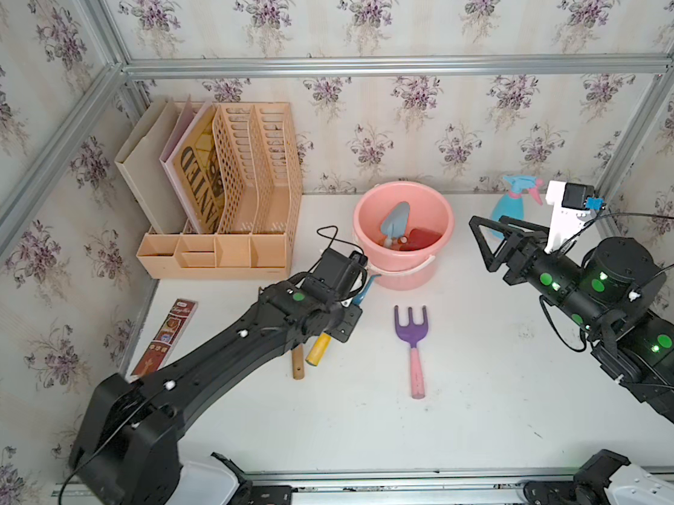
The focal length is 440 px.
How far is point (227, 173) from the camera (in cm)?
108.9
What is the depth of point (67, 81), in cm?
81.9
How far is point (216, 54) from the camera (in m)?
0.975
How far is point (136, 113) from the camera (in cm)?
101.4
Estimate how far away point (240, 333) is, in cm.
51.4
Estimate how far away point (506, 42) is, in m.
0.970
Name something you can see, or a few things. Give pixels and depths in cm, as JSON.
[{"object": "red shovel wooden handle", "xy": [418, 238], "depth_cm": 99.6}, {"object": "purple rake pink handle", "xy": [413, 331], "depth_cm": 95.4}, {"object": "pink folder", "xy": [190, 118], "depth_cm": 94.8}, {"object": "pink plastic bucket", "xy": [402, 228], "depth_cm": 104.5}, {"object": "beige plastic file organizer", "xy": [258, 159], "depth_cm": 108.0}, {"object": "yellow lettered book", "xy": [198, 168], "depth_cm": 97.2}]
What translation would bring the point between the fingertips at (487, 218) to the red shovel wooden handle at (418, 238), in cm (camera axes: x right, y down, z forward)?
-6.7, 3.2, 36.4
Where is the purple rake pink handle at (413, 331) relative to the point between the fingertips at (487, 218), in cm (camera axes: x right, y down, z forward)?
-8.0, 23.3, 32.1
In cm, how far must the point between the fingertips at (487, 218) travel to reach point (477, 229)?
4.7
